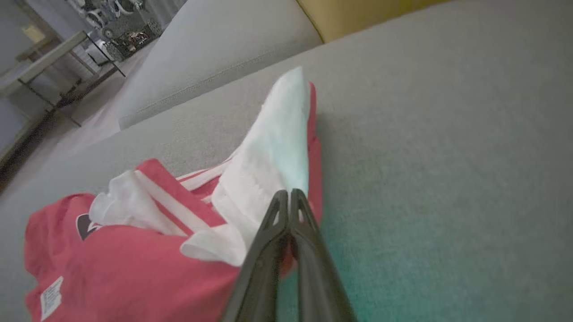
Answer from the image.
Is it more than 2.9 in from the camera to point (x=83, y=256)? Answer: yes
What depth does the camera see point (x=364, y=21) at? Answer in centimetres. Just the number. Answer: 39.7
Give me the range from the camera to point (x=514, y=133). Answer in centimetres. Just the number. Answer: 14.5
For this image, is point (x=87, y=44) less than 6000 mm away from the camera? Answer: yes
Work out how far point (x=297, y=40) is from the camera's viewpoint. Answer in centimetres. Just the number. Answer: 47.7
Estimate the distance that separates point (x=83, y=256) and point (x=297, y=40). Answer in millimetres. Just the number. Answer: 517
